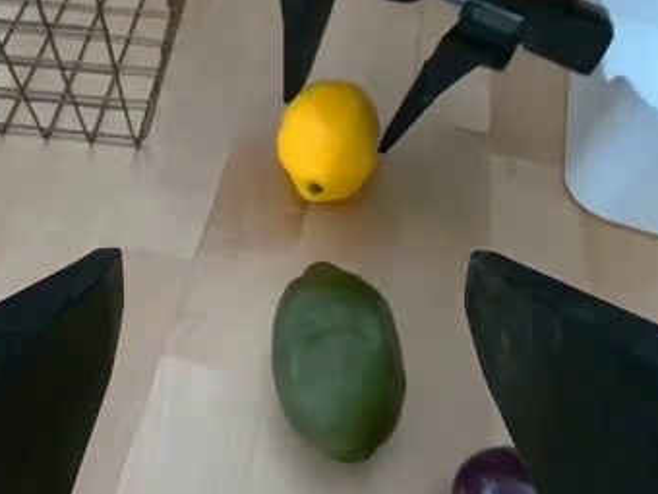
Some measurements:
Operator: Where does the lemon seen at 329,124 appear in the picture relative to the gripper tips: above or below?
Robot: Above.
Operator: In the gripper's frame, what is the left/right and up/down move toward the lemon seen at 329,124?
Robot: Right 0.030 meters and down 0.027 meters.
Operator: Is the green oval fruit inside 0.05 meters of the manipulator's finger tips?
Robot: No.
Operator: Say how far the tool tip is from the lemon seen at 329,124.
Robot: Around 0.195 meters.
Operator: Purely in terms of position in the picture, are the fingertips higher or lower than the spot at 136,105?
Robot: Lower.
